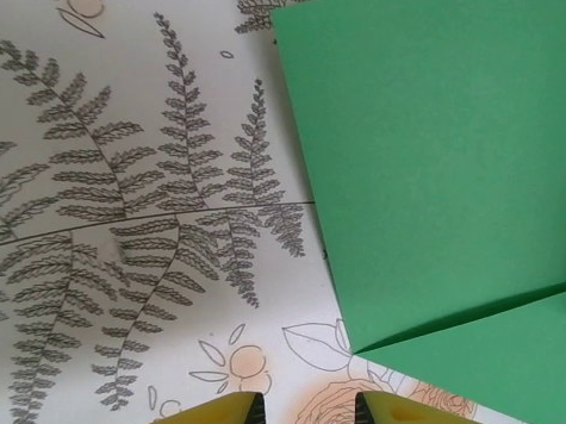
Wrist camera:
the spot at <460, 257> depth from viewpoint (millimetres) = 138
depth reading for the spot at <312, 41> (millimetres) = 115
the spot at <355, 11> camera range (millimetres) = 114
